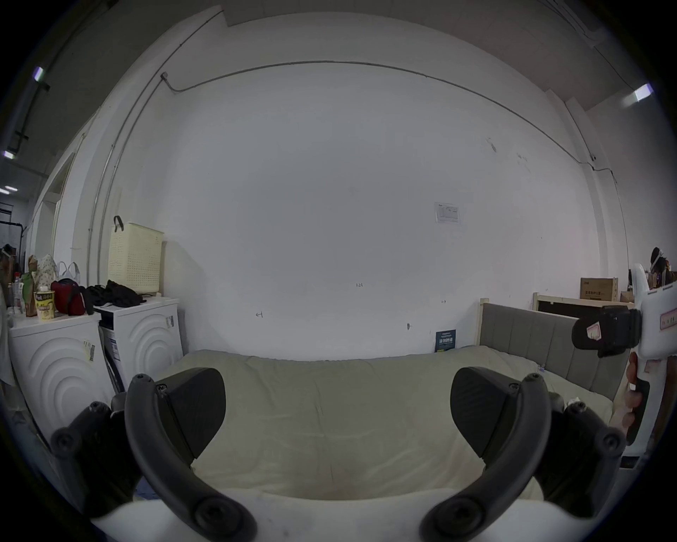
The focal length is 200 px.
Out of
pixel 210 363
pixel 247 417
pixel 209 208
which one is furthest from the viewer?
pixel 209 208

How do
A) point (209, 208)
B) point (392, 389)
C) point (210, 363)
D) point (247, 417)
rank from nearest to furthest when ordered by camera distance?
point (247, 417), point (392, 389), point (210, 363), point (209, 208)

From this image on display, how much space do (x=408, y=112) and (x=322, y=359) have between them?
2.071 meters

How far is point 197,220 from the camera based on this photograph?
3.951ft

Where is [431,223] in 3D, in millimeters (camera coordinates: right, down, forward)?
(654, -337, 1290)

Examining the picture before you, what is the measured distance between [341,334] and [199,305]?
1.022 m

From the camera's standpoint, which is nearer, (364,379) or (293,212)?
(364,379)

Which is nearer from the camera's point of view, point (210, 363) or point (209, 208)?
point (210, 363)

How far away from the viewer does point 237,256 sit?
3.987 feet

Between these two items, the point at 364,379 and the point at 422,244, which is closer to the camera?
the point at 364,379

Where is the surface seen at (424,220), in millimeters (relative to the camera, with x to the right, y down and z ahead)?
(598, -359, 1287)

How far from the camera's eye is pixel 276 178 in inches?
48.69

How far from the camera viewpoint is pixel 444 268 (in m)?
1.287

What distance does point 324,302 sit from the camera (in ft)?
4.052

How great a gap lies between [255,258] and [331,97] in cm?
146.6

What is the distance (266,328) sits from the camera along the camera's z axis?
3.971ft

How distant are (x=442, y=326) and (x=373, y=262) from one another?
689mm

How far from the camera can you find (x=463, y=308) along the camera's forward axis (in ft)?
4.224

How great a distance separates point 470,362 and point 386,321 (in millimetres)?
599

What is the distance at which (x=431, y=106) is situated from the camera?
4.358ft

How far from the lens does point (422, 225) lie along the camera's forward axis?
1285 millimetres

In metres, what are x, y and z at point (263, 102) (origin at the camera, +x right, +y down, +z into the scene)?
(-0.653, -1.468, 1.244)

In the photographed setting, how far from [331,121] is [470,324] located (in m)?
1.895
